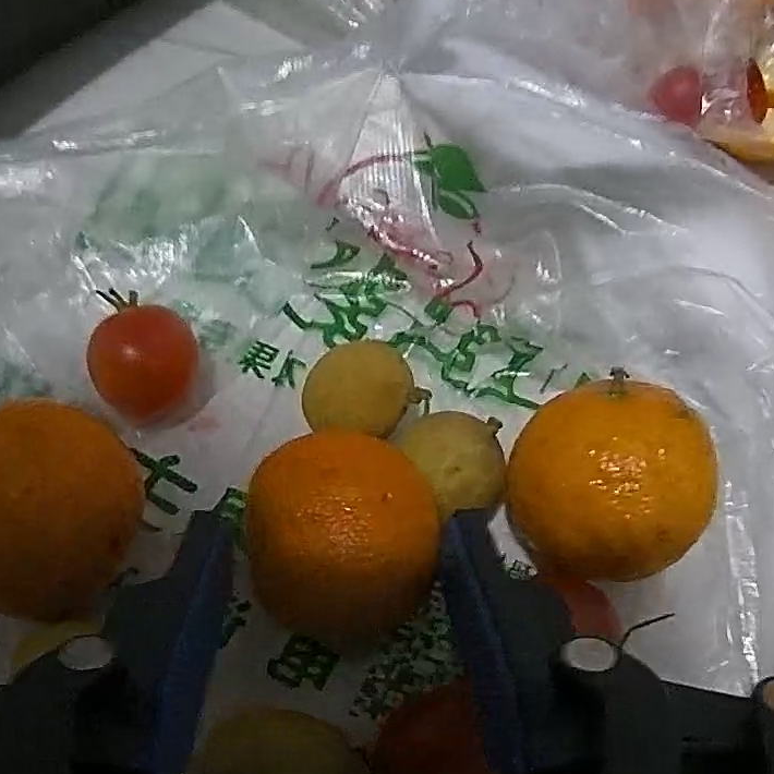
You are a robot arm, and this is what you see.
> check: width of the orange near <341, 516> < 0.06 meters?
yes
> What depth would a depth sensor at the camera report for the tomato near <141, 359> (m)? A rough figure will do. Number only.
0.15
> For this image, determine the depth of the orange near <341, 516>. (in m) A rough figure will do. Number only.
0.11
